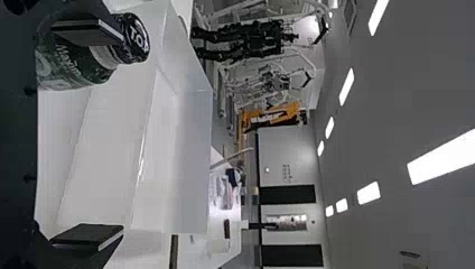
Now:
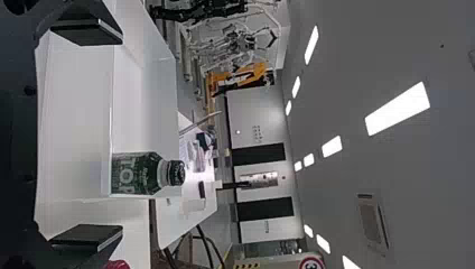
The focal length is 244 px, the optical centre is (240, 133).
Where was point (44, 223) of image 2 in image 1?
hidden
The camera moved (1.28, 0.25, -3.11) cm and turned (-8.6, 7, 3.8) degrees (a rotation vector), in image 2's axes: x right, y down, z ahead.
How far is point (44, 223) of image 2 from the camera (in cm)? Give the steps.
In image 1: hidden, so can't triangulate
Estimated depth ≈ 27.8 cm
